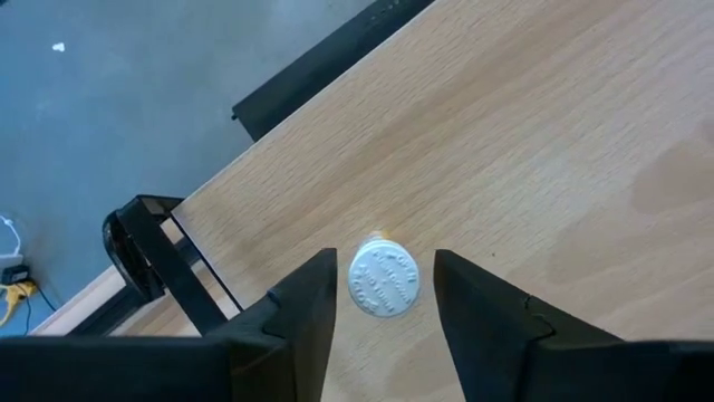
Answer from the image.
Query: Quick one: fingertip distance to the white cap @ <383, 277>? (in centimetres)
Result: 2.1
